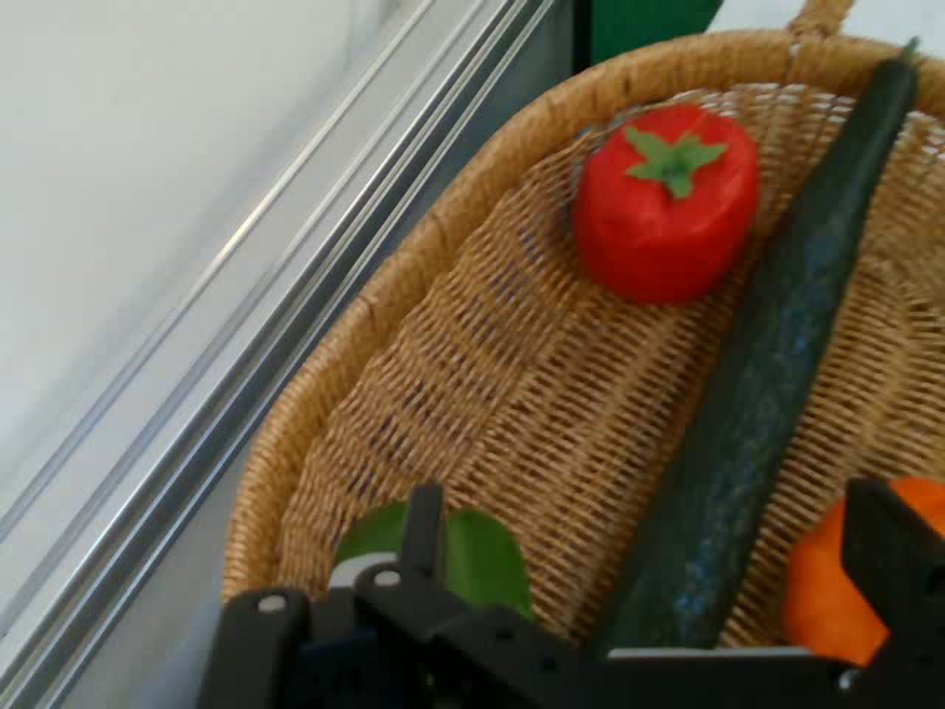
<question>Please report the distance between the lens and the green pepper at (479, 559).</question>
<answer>27.8 centimetres</answer>
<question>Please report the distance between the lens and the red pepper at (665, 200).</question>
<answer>33.0 centimetres</answer>
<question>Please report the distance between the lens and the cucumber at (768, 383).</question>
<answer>31.0 centimetres</answer>
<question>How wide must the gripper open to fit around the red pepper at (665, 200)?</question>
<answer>6.8 centimetres</answer>
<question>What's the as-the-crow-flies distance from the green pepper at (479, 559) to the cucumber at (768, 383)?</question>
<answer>11.8 centimetres</answer>
